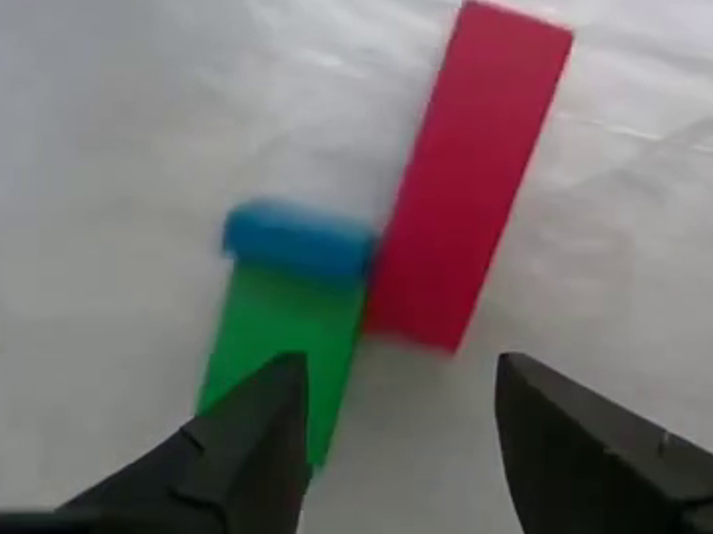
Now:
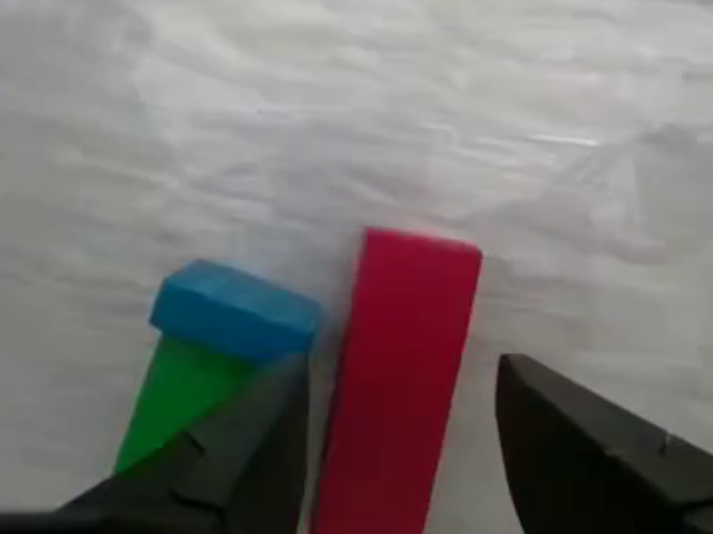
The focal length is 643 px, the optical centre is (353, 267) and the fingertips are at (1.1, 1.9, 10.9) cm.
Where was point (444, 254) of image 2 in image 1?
[537, 32]
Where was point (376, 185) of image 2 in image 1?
out of view
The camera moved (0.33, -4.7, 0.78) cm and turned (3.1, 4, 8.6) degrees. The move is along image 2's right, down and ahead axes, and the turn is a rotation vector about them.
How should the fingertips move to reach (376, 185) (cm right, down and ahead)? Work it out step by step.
Match in image 1: out of view, so can't triangulate
Depth by eye ~ 14.5 cm
Right of the camera = (x - centre x) * depth / focal length = (376 - 353) * 14.5 / 643 = 0.5 cm
Down from the camera = (y - centre y) * depth / focal length = (185 - 267) * 14.5 / 643 = -1.8 cm
Offset = (right, down, depth) - fingertips = (0.5, -1.8, 14.5) - (1.1, 1.9, 10.9) = (-0.6, -3.7, 3.6) cm
Between the fingers? no
